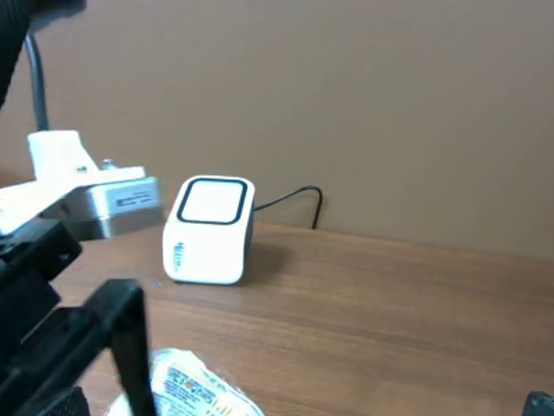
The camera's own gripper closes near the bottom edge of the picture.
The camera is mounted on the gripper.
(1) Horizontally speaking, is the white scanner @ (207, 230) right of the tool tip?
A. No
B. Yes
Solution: A
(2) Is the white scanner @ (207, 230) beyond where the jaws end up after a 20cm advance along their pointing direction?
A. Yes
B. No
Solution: A
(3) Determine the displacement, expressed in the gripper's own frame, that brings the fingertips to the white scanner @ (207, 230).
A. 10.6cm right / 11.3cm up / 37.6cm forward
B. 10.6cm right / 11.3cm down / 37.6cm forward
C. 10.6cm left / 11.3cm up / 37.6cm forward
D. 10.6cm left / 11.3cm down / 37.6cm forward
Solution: D
